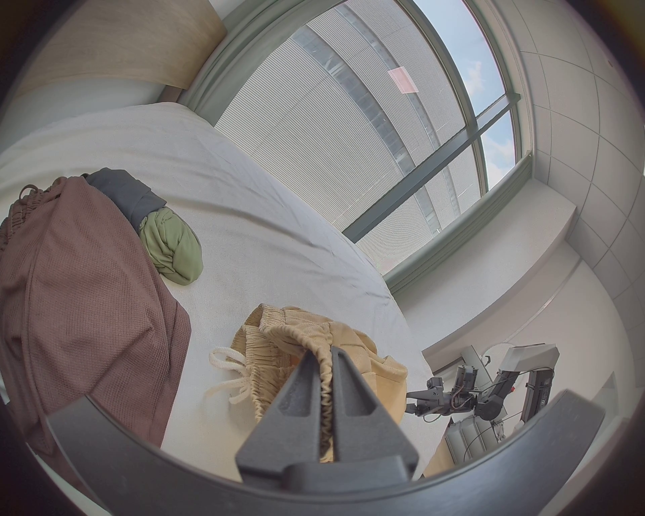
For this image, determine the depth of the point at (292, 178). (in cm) around 116.8cm
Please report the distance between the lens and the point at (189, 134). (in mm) around 493mm
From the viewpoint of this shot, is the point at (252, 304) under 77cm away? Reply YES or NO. YES
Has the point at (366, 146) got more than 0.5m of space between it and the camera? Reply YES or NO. YES
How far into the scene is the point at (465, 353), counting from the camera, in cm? around 159.3cm
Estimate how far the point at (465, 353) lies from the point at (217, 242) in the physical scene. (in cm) around 265.8cm
